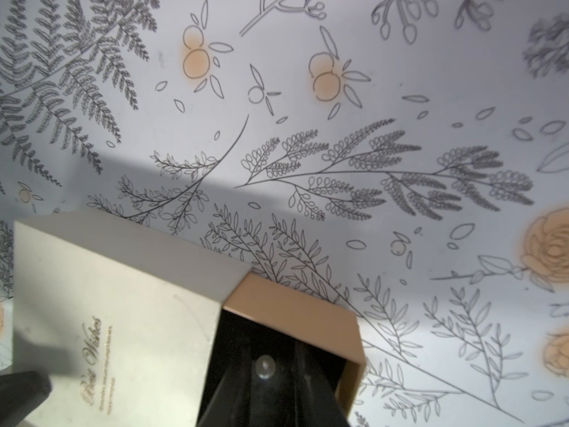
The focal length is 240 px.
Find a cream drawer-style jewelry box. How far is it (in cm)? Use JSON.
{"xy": [124, 294], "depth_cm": 9.1}
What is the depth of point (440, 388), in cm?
10.6
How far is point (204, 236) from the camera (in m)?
0.119
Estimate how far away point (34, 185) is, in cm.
13.9
